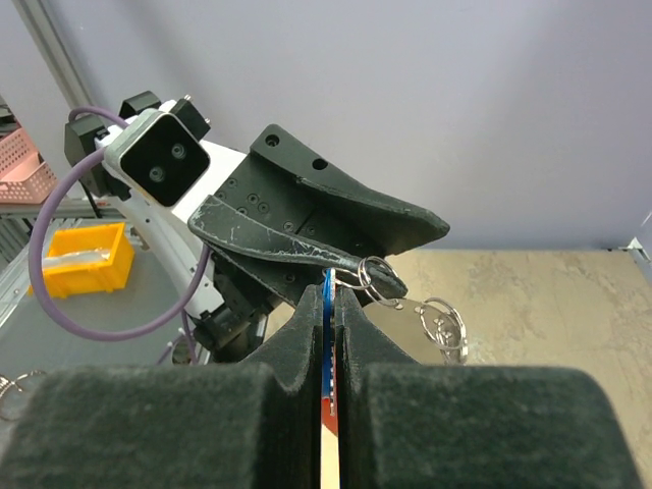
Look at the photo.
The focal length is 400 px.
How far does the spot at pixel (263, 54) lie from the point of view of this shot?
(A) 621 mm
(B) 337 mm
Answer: A
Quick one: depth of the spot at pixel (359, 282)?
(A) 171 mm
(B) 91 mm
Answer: A
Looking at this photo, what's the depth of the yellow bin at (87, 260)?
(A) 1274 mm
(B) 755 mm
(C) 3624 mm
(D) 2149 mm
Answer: B
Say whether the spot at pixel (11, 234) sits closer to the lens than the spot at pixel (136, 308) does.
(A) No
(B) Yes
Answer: A
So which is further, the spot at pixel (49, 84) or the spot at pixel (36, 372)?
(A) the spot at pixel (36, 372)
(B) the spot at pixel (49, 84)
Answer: B
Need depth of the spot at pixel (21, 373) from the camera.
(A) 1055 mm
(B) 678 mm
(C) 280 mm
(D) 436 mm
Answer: B
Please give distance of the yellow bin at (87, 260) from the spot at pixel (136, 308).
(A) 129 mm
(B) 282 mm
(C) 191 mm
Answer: A
